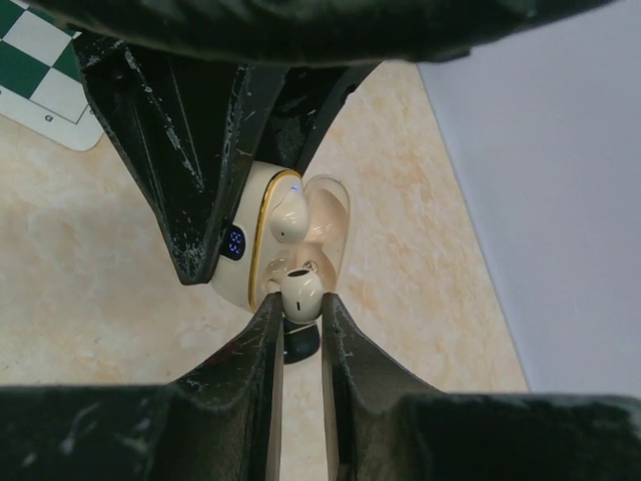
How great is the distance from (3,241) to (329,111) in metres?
0.28

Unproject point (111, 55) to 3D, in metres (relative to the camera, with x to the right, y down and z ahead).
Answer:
(-0.063, -0.055, 0.129)

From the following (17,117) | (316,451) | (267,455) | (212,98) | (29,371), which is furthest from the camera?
(316,451)

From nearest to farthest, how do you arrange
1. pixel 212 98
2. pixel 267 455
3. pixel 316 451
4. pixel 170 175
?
pixel 267 455 → pixel 212 98 → pixel 170 175 → pixel 316 451

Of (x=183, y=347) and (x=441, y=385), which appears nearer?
(x=183, y=347)

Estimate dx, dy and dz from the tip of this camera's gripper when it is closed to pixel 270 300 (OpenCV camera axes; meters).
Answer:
(-0.010, -0.003, -0.015)

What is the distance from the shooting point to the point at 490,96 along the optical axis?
631 millimetres

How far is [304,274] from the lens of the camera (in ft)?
0.47

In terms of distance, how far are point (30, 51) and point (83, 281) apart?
194mm

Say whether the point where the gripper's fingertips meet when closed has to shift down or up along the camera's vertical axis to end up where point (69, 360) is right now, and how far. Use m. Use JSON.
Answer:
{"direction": "down", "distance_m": 0.067}

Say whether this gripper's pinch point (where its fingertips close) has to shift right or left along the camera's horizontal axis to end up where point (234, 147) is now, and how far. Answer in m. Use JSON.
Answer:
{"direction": "left", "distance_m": 0.020}

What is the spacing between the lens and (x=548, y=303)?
2.057 ft

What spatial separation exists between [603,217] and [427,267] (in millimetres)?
231

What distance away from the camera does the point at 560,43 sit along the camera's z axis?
549mm

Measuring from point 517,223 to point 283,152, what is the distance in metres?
0.56

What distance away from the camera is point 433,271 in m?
0.58

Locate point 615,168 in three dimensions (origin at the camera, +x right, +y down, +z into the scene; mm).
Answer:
(363, -88, 531)

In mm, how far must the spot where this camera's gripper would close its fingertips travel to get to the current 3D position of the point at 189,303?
257

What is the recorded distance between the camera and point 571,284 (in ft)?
1.96

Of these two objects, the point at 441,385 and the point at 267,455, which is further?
the point at 441,385

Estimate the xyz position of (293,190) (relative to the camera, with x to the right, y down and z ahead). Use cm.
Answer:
(-0.9, -1.7, 14.5)

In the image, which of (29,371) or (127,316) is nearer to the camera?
(29,371)

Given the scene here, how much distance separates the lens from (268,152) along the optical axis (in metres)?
0.17

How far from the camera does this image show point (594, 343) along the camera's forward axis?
589mm

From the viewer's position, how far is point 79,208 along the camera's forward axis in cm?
34.5

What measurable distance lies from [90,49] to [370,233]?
1.376ft

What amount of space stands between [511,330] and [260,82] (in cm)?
65.3
